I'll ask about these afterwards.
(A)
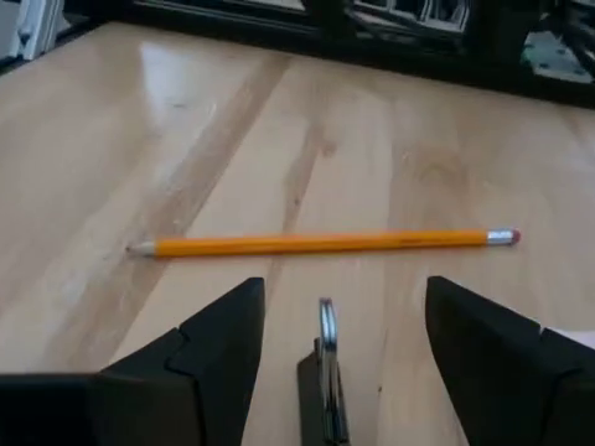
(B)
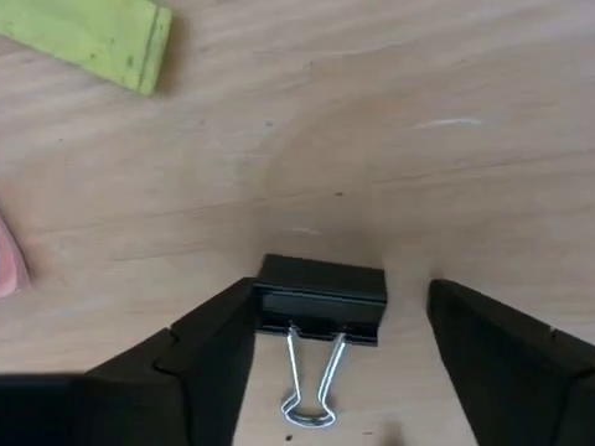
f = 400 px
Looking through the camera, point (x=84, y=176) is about 9.8cm away.
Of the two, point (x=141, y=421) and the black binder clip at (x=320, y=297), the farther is the black binder clip at (x=320, y=297).
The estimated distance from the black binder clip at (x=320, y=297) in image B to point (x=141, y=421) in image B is 5.2cm.
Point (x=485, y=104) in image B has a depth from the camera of 8.4cm.
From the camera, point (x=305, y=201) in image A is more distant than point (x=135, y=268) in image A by 4.4cm.
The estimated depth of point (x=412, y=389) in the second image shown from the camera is 10.7cm.
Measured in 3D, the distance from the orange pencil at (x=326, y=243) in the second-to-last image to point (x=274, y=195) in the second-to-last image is 4.5cm.
